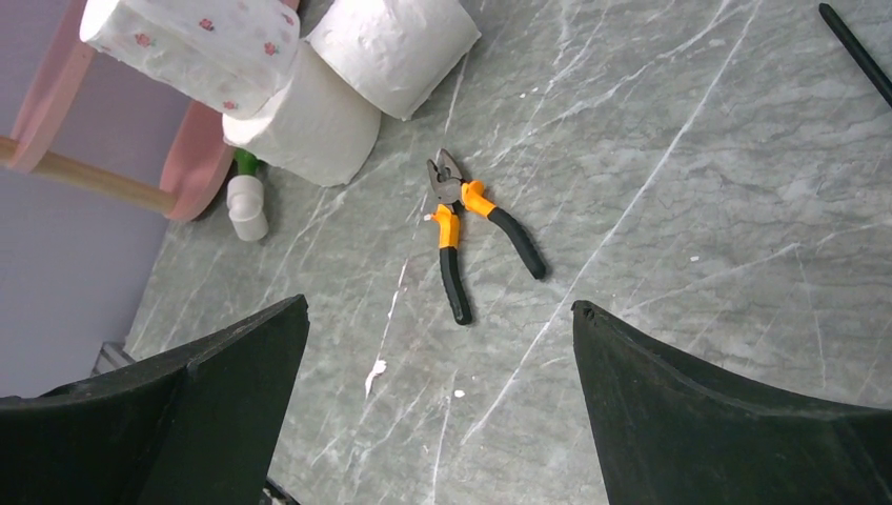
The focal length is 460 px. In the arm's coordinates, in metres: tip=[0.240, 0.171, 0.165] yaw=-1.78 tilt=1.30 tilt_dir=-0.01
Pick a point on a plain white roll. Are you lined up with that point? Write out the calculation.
Plain white roll: pixel (310, 132)
Spot straight below the gripper: (602, 359)
Gap right in the image ≈ -0.204 m
Gap up in the image ≈ 0.202 m
Image right, in the arm's axes = (cos(yaw), sin(yaw)) = (cos(-1.78), sin(-1.78)) = (-0.208, -0.978)
Image up, in the arm's axes = (-sin(yaw), cos(yaw)) = (0.978, -0.208)
Move = gap right × image right + gap up × image up = -0.204 × (-0.208, -0.978) + 0.202 × (0.978, -0.208) = (0.240, 0.157) m
Goal = tip + move = (0.240, 0.171) + (0.240, 0.157) = (0.480, 0.328) m
Length of the move = √(0.240² + 0.157²) = 0.287 m
Lined up (within 0.02 m)? 0.287 ≥ 0.02, so no
